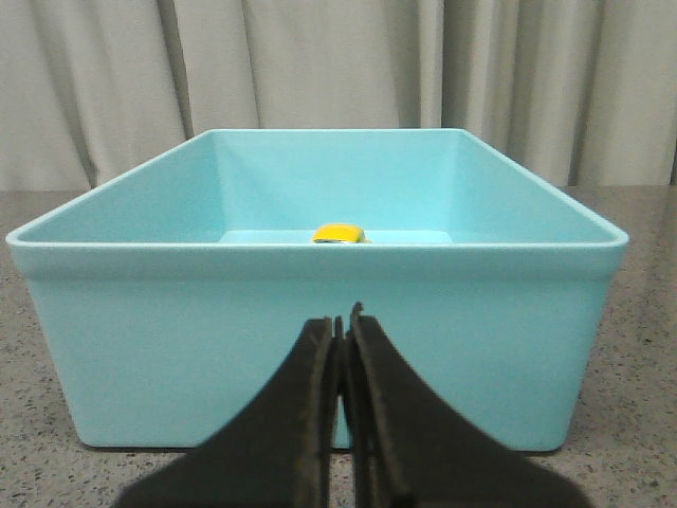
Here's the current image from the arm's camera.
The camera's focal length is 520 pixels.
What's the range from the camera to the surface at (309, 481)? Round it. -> 6 cm
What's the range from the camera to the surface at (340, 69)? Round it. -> 65 cm
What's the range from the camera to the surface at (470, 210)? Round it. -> 42 cm
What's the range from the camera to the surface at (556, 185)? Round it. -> 70 cm
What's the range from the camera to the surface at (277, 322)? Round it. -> 20 cm
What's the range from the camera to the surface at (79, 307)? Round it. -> 20 cm
